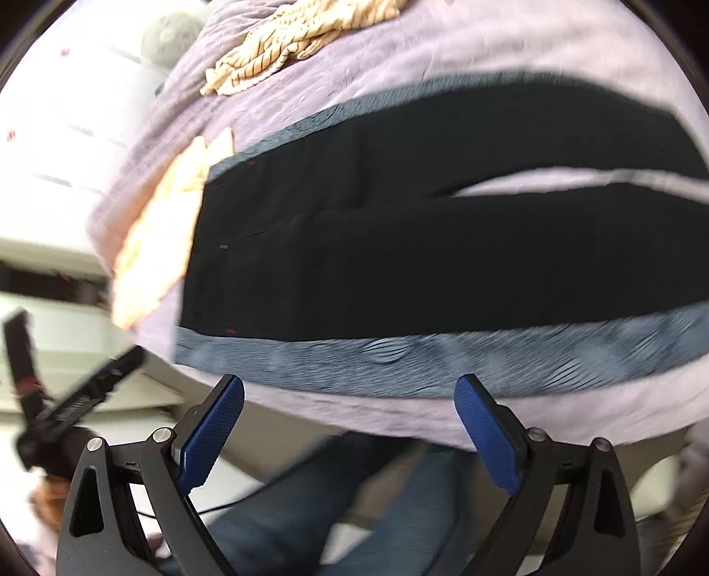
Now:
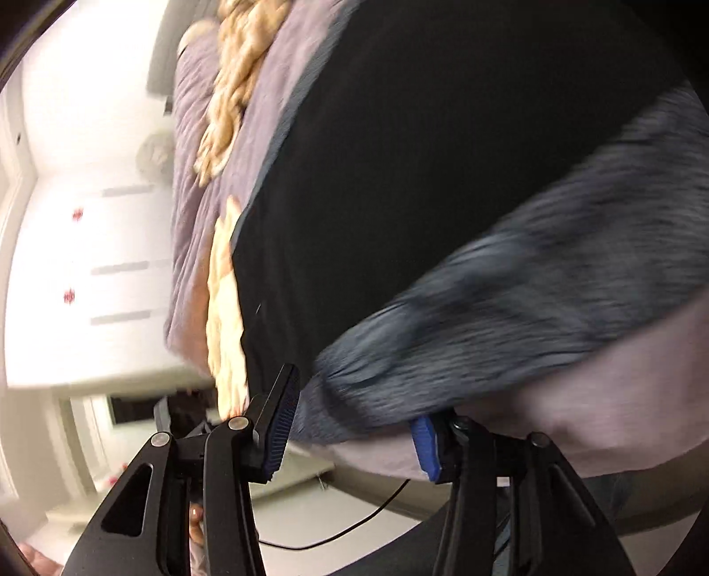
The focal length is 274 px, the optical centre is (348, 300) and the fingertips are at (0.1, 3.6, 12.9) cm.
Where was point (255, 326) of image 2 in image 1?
[212, 259]
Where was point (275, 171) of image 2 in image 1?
[299, 147]
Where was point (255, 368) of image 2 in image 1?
[192, 291]
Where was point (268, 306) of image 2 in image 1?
[235, 248]
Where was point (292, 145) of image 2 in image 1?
[324, 141]
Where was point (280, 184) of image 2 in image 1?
[302, 160]
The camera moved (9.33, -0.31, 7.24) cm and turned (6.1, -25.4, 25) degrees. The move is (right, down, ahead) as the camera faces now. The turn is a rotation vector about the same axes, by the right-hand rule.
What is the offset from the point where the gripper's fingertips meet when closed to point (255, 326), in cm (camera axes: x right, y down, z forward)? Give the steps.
Match in image 1: (212, 259)
Lens distortion: too large to triangulate
Depth ≈ 34.4 cm
Right of the camera ≈ -12.2 cm
Down from the camera ≈ 3.4 cm
Offset = (right, down, depth) − fingertips = (-12.2, 3.4, 34.4) − (0.1, 3.6, 12.9) = (-12.3, -0.2, 21.5) cm
Is that point where the fingertips would close? no
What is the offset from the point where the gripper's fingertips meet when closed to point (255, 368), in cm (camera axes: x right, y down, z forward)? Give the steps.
Match in image 1: (192, 291)
Lens distortion: too large to triangulate
Depth ≈ 35.3 cm
Right of the camera ≈ -12.9 cm
Down from the camera ≈ 9.4 cm
Offset = (right, down, depth) − fingertips = (-12.9, 9.4, 35.3) − (0.1, 3.6, 12.9) = (-13.0, 5.8, 22.4) cm
Is that point where the fingertips would close? no
